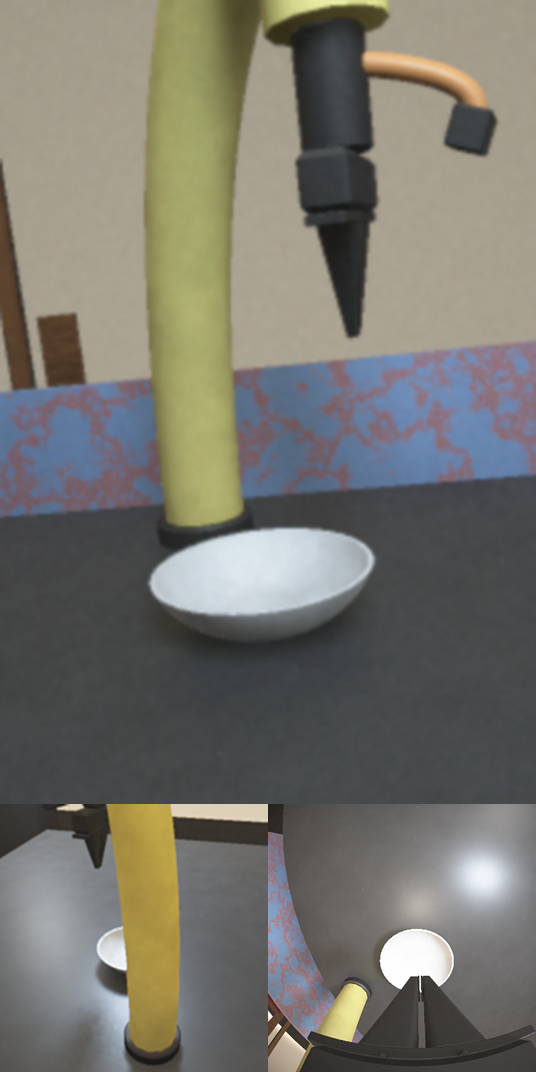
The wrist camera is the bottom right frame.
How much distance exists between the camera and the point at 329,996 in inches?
25.12

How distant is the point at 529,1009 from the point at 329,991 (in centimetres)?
93.9

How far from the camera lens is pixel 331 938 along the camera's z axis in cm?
33.5

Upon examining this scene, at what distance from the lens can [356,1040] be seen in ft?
2.296

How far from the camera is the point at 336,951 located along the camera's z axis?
13.63 inches

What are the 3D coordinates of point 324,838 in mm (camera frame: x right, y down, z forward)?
(-188, -234, 248)

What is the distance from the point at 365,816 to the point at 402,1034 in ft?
1.184

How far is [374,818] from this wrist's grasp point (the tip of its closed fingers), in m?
0.317

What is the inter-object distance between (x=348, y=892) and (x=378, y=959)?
0.563 feet

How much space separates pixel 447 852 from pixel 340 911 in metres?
0.262

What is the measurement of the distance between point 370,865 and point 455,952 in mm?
266

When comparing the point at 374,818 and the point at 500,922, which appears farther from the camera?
the point at 500,922

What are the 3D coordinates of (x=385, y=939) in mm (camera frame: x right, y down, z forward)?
(-37, 2, 318)

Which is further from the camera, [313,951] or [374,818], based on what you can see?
[313,951]

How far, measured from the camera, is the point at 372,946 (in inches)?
12.92

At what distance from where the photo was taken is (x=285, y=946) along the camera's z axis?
1.468 ft

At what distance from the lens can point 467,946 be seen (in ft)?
0.990

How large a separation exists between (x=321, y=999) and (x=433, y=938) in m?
0.614

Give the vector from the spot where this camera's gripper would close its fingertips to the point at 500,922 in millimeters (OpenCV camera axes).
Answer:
(211, -69, 155)

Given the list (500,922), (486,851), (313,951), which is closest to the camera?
(486,851)

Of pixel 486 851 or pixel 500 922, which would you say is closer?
pixel 486 851

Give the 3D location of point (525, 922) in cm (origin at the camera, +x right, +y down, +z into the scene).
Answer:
(30.6, -4.0, 26.1)

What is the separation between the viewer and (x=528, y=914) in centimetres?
25.3

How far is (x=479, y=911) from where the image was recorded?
0.271 meters

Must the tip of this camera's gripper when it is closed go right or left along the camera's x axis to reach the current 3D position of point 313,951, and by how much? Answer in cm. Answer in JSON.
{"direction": "left", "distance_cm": 27.0}

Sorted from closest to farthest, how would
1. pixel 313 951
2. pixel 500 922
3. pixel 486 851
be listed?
pixel 486 851 < pixel 500 922 < pixel 313 951
